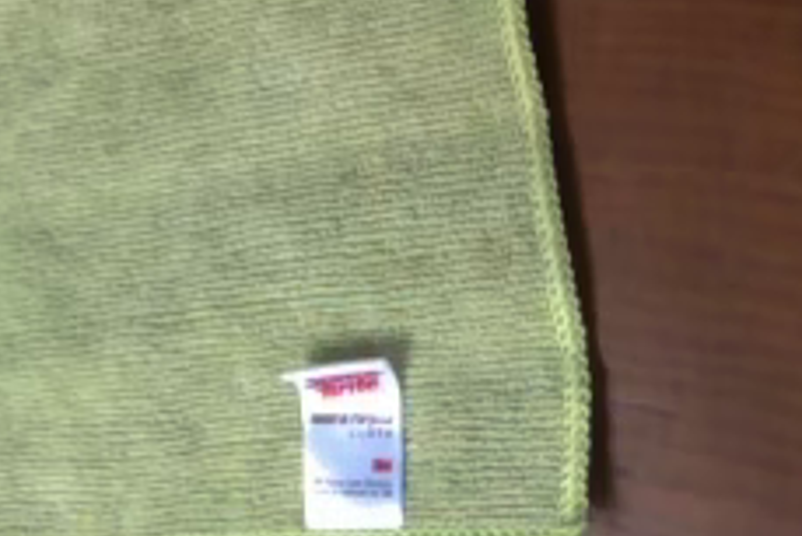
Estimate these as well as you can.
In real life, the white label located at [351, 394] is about 0.03 m long.
